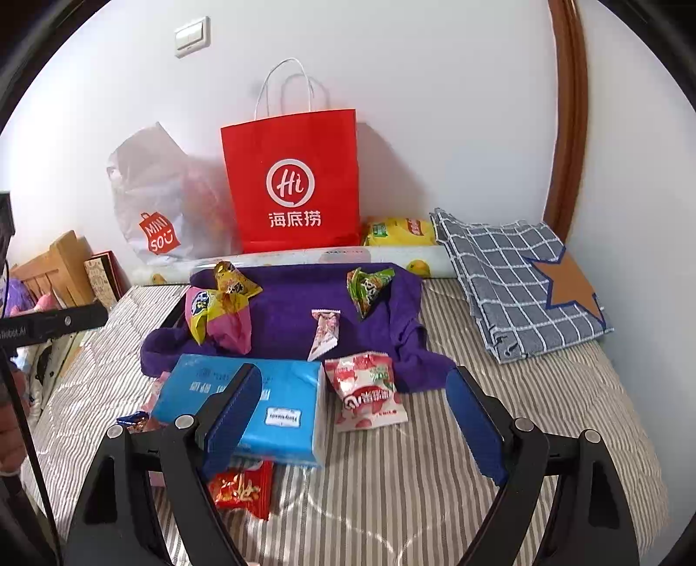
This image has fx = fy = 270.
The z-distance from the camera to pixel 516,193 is 48.7 centimeters.
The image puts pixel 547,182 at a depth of 45.7 centimeters.
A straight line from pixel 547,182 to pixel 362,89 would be 44.8 centimeters long.
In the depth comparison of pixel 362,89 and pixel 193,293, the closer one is pixel 193,293.
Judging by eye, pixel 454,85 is 36.0 centimeters from the camera.
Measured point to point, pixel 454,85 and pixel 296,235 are 42.1 centimeters apart.
